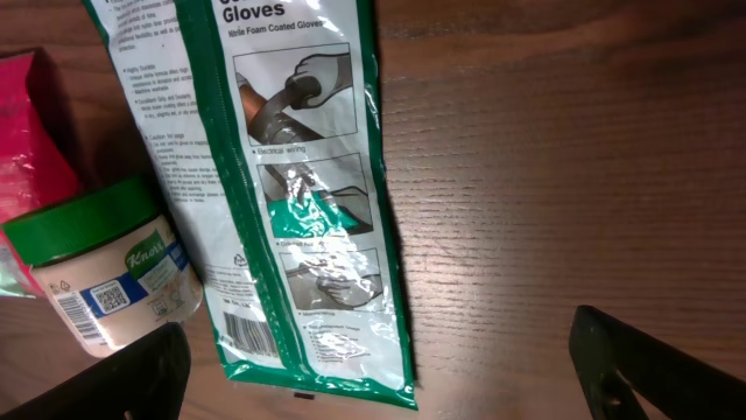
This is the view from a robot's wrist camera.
Which way should I jog the tool to line it up with the jar, left or right? Tell me briefly.
Left, as far as I can tell.
What is the depth gap between the gripper fingertips and the jar, along the approach direction only? Tell me briefly.
About 0.086 metres, forward only.
